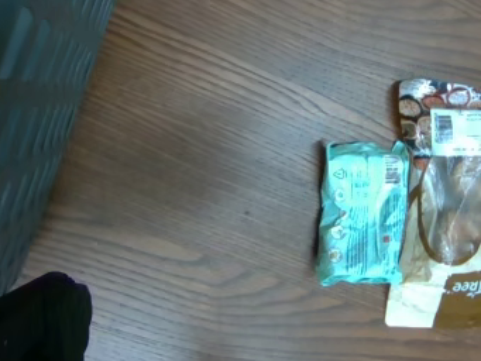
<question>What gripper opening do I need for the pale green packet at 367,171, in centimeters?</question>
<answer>Just about 6.9 centimeters.</answer>
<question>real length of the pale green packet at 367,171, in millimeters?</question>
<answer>It's about 115 millimeters long.</answer>
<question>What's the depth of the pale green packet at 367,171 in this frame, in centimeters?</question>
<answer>Somewhere near 38.3 centimeters.</answer>
